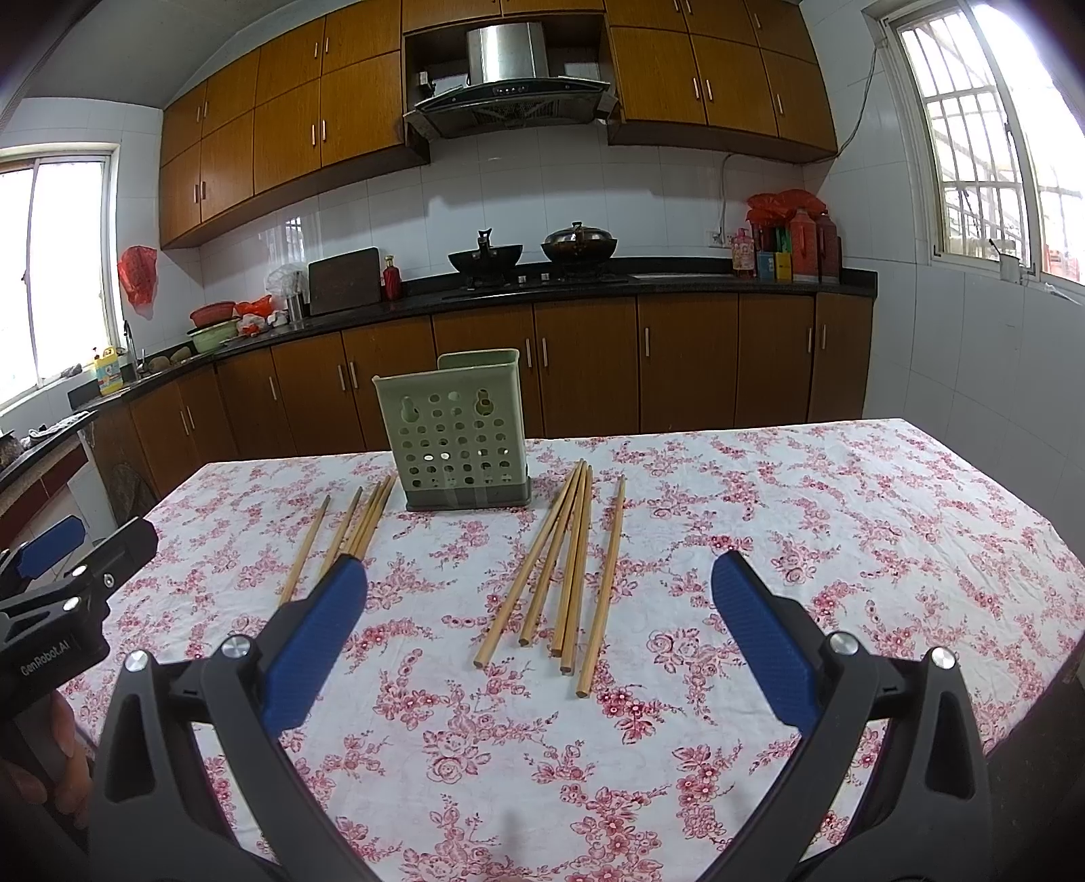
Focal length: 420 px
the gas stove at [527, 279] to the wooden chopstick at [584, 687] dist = 163.5 cm
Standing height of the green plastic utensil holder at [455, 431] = 13.9 cm
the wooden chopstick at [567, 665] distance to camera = 22.8 cm
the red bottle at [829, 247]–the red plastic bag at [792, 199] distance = 30.8 cm
